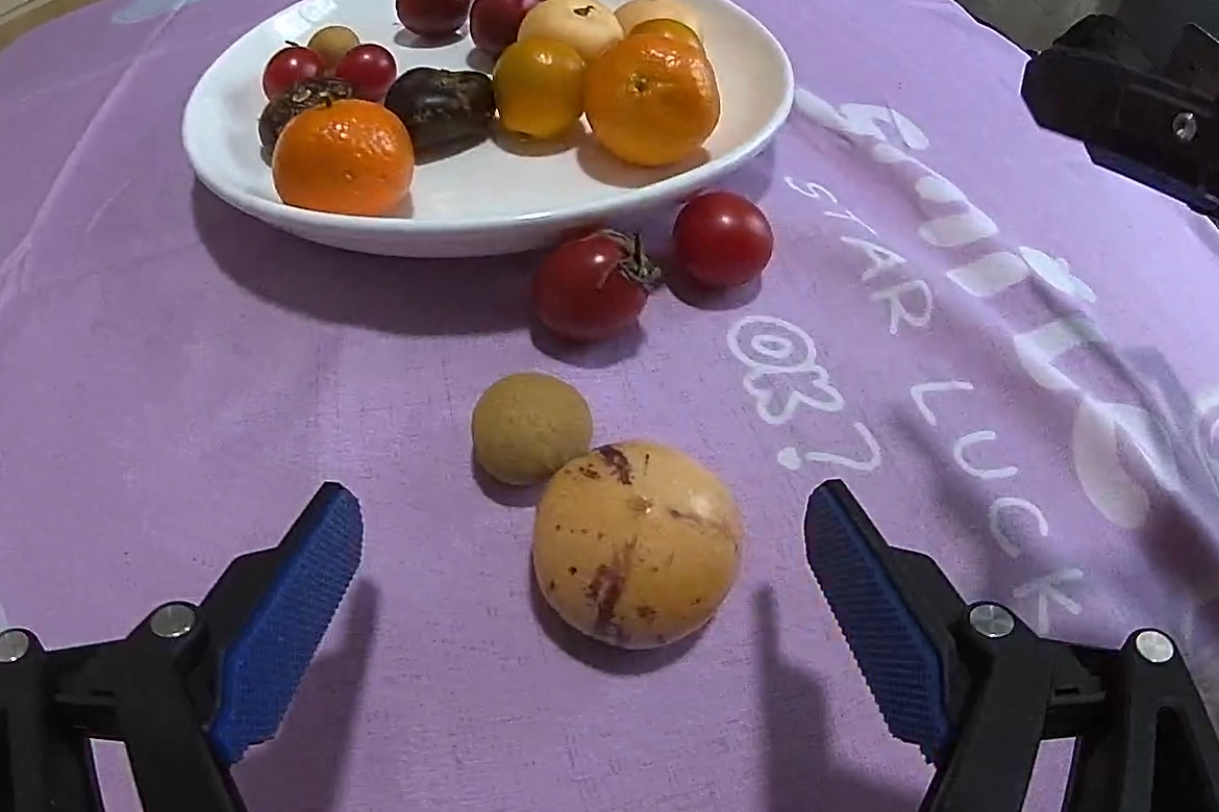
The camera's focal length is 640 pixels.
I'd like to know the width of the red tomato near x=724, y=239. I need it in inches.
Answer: 1.2
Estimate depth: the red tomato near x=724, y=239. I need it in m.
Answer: 0.189
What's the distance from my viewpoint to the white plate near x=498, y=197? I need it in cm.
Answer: 22.0
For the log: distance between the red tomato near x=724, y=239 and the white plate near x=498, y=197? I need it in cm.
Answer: 8.1
